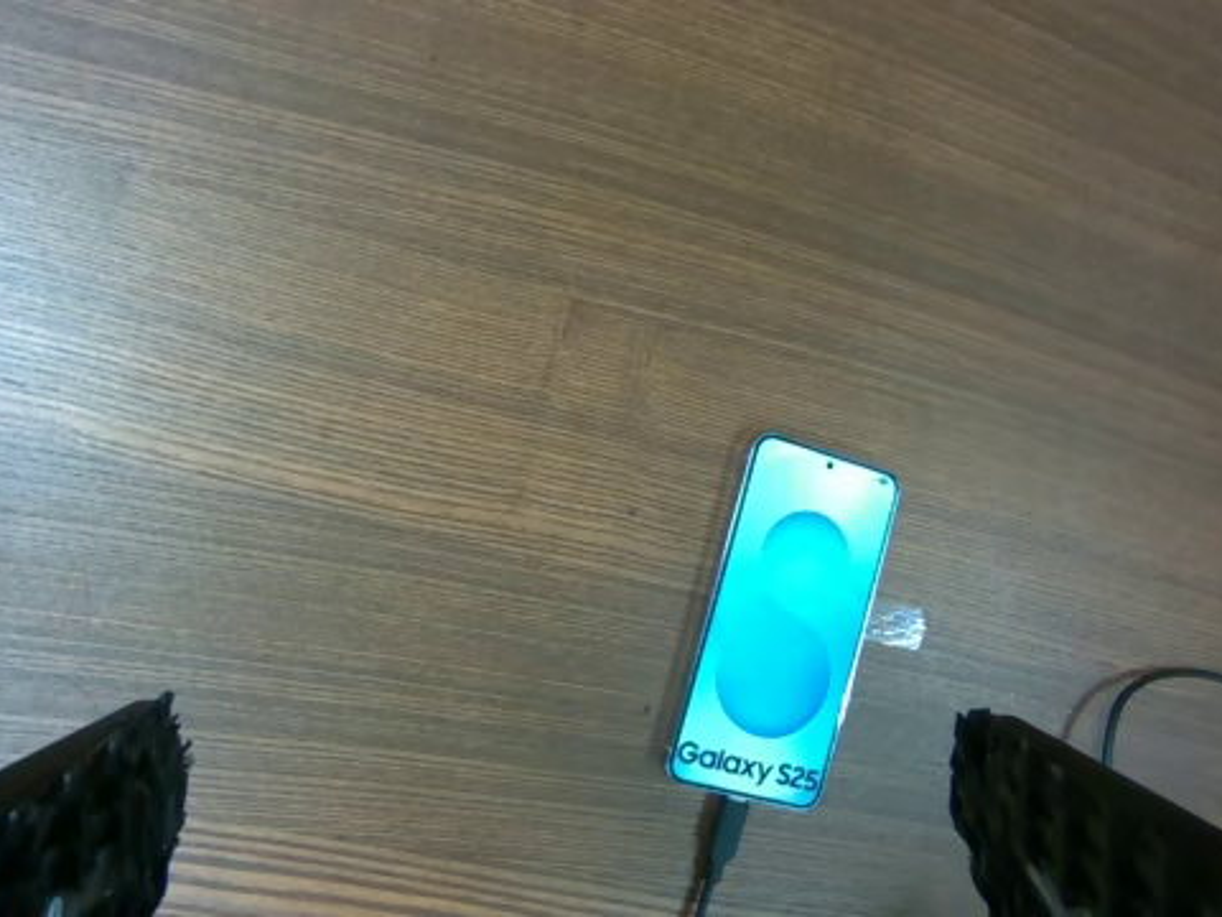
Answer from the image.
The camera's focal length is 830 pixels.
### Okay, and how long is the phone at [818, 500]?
146 millimeters

